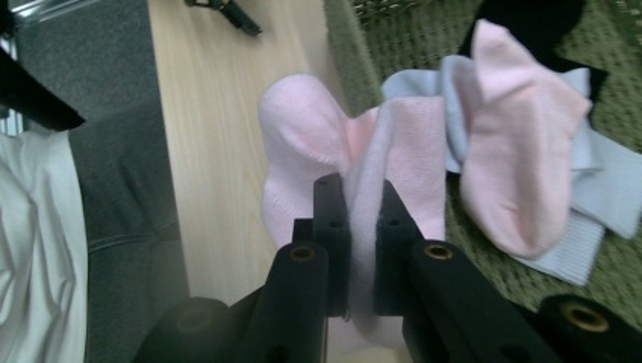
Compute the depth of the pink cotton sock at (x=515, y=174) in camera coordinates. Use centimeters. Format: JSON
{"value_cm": 23.4}
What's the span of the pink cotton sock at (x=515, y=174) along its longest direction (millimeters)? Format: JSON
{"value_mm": 138}
